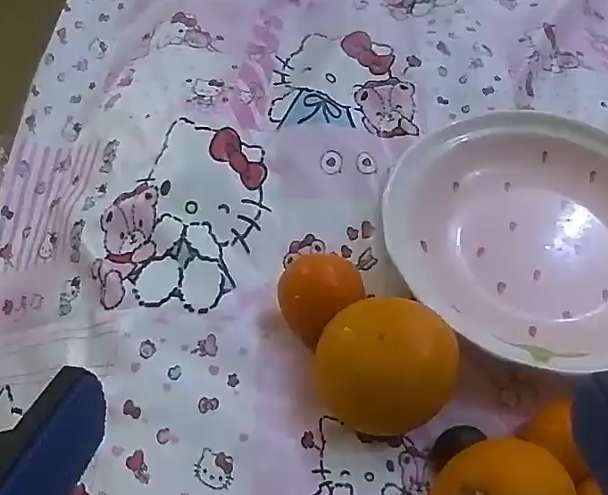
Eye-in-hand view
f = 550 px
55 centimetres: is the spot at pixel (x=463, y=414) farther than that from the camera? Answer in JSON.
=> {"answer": false}
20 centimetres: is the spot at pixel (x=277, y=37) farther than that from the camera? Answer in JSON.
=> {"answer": true}
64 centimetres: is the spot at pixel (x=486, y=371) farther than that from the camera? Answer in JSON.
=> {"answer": false}
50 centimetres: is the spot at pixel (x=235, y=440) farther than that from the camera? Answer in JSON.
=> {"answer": false}
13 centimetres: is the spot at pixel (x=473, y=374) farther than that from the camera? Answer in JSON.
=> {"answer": true}
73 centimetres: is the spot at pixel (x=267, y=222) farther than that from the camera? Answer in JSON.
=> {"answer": false}
